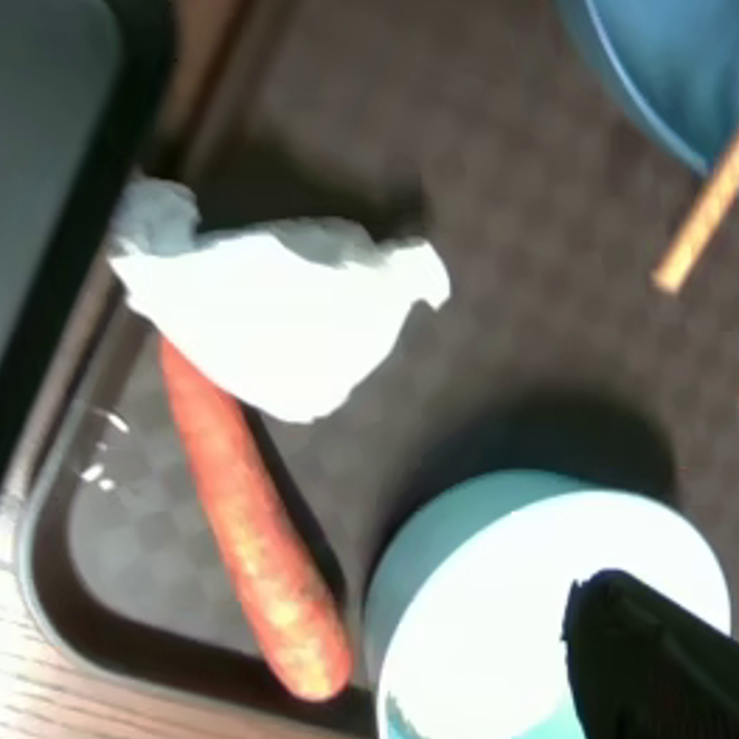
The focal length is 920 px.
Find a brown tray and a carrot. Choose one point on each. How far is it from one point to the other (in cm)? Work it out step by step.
Brown tray: at (406, 77), depth: about 27.6 cm
Carrot: at (288, 605), depth: about 27.4 cm
Offset across the image: about 16.3 cm
Depth offset = 27.6 - 27.4 = 0.2 cm
Straight-line distance = sqrt(offset across the image^2 + depth offset^2) = sqrt(16.3^2 + 0.2^2) = 16.3 cm
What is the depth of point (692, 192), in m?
0.308
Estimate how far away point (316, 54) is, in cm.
26.8
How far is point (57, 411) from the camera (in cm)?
27.2
